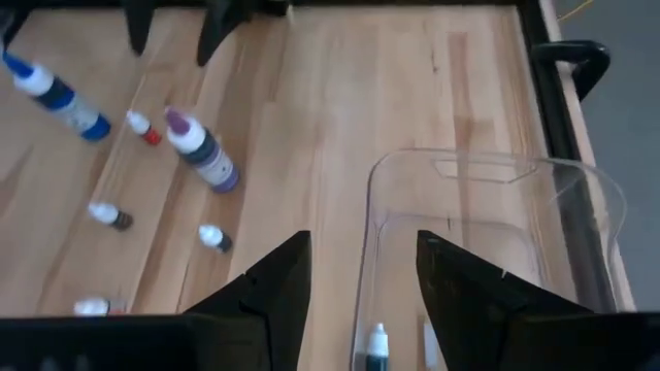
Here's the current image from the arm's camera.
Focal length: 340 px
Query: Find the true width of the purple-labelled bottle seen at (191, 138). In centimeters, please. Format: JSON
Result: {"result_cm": 3.2}
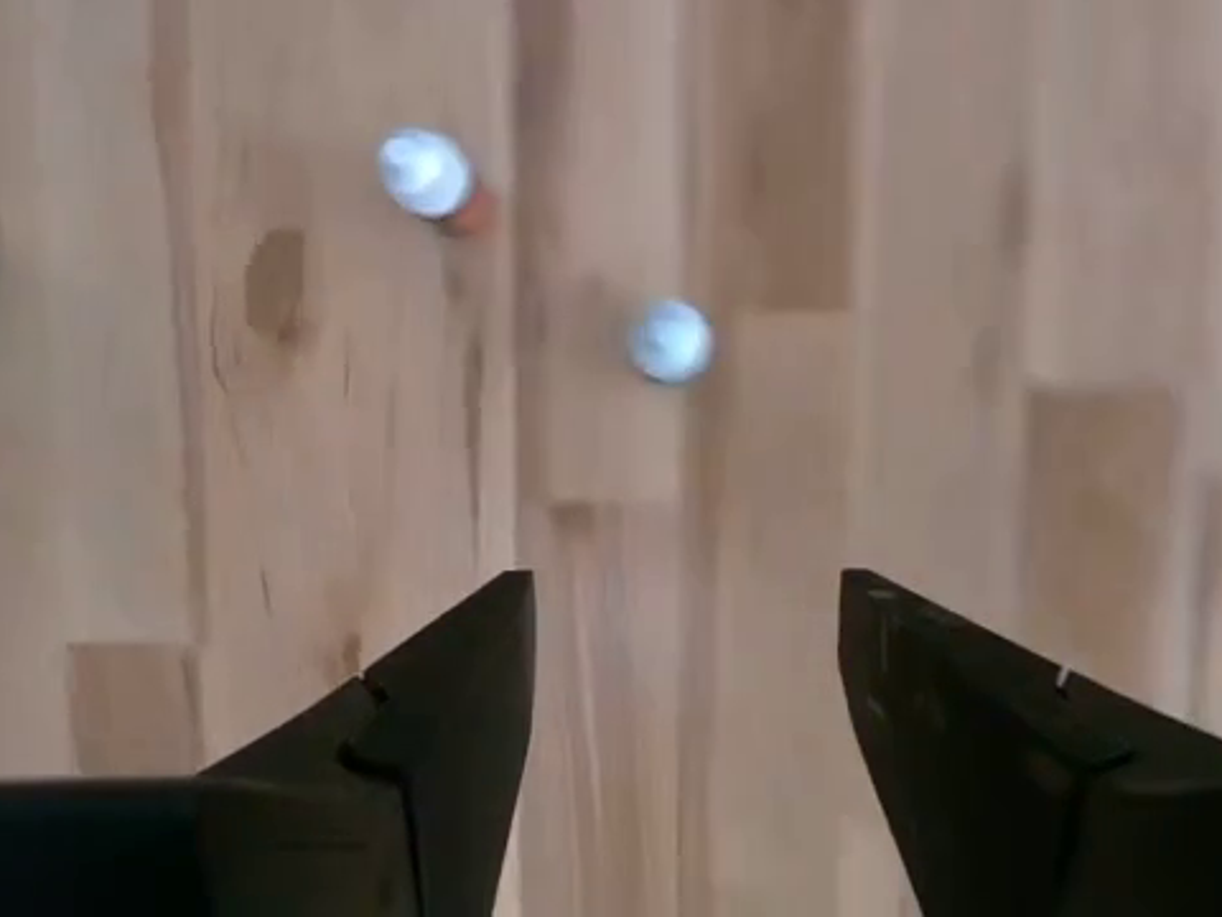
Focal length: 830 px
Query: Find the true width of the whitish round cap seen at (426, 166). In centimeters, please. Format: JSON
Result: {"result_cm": 2.2}
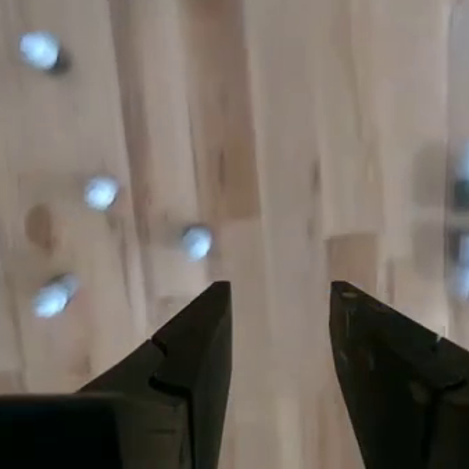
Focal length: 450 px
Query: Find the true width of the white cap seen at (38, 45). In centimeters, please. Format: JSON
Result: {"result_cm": 2.4}
